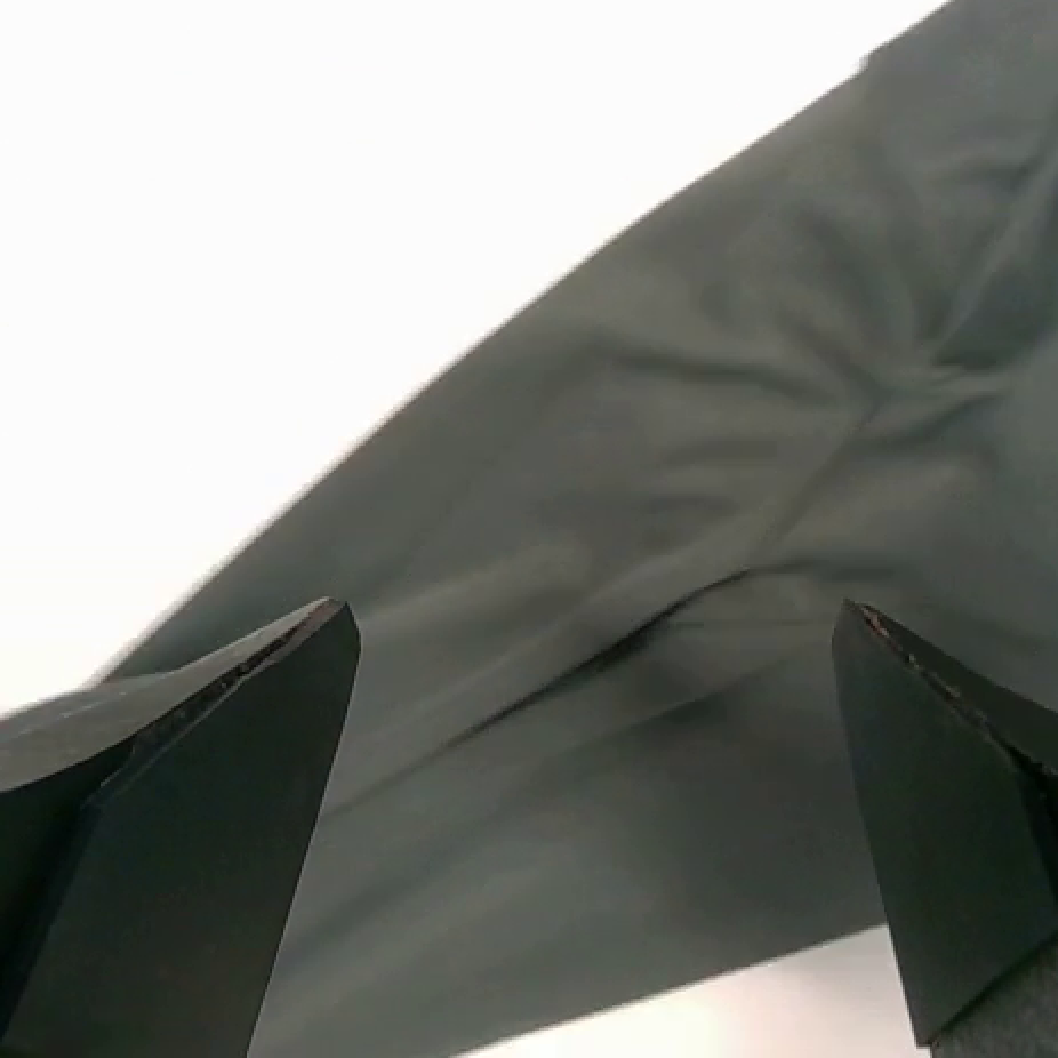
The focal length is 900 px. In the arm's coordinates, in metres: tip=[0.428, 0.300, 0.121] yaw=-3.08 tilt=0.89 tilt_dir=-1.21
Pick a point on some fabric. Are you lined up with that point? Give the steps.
Fabric: pixel (988, 359)
Going straight down, the gripper lands at: (740, 565)
Gap right in the image ~ 0.063 m
Gap up in the image ~ 0.053 m
Image right, in the arm's axes = (cos(yaw), sin(yaw)) = (cos(-3.08), sin(-3.08)) = (-0.998, -0.062)
Image up, in the arm's axes = (-sin(yaw), cos(yaw)) = (0.062, -0.998)
Move = gap right * image right + gap up * image up = 0.063 * (-0.998, -0.062) + 0.053 * (0.062, -0.998) = (-0.060, -0.057) m
New position = tip + move = (0.428, 0.300) + (-0.060, -0.057) = (0.368, 0.243) m
Length of the move = sqrt((-0.060)**2 + (-0.057)**2) = 0.083 m
Lined up (within 0.02 m)? 0.083 >= 0.02, so no
